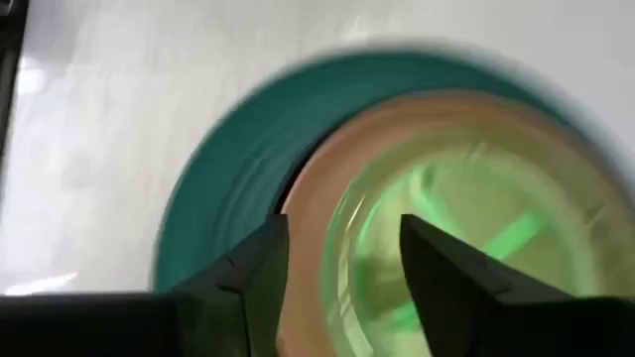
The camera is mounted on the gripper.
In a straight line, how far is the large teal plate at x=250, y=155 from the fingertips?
9.3 centimeters
